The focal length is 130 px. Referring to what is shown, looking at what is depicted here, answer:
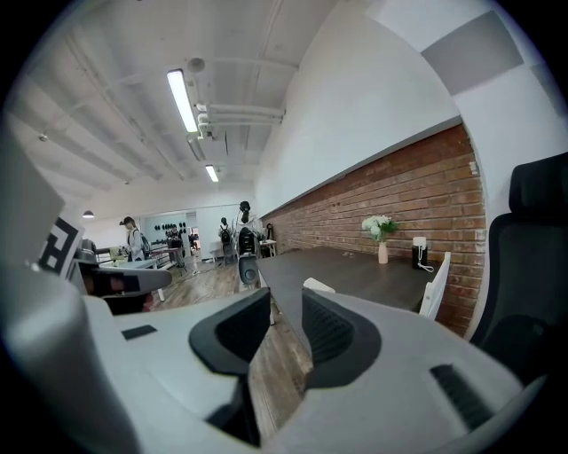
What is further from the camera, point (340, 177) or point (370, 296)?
point (340, 177)

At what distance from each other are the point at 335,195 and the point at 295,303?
3.540 feet

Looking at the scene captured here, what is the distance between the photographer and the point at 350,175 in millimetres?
1034

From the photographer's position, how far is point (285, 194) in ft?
7.076

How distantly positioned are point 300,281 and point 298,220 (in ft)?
4.901

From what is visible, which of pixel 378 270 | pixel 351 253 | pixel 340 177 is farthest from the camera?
pixel 340 177

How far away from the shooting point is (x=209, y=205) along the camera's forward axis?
460.9cm

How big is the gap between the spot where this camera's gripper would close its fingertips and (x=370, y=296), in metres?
0.511

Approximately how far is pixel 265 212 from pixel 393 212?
3314mm

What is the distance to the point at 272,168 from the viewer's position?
2644mm

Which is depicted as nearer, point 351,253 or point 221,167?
point 351,253

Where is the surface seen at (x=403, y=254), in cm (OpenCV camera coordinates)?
(75.5, 20.3, 67.5)

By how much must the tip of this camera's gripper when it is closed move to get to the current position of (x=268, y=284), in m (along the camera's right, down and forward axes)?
(-0.083, 0.288, 0.598)

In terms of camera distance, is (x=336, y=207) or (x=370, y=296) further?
(x=336, y=207)

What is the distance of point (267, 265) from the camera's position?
1.065 metres

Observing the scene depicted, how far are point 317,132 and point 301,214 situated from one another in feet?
3.761

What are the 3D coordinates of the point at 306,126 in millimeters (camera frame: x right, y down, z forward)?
(243, -1068, 1277)

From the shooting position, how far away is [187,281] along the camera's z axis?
264.9 centimetres

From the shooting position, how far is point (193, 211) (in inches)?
174.43

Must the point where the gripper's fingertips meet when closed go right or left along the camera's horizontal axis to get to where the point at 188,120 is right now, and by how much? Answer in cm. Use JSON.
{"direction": "left", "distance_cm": 146.3}

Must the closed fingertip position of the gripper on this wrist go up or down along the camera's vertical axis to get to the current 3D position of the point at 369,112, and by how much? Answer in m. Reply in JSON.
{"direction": "up", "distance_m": 0.740}

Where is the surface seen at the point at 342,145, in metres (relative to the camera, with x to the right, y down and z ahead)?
(0.437, -0.589, 0.890)

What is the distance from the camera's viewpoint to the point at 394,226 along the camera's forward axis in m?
0.647

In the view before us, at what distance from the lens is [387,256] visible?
0.681m

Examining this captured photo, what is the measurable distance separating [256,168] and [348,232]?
4099 millimetres

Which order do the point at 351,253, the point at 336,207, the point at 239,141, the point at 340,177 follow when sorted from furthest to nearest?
the point at 239,141 → the point at 336,207 → the point at 340,177 → the point at 351,253

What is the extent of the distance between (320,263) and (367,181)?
70.7cm
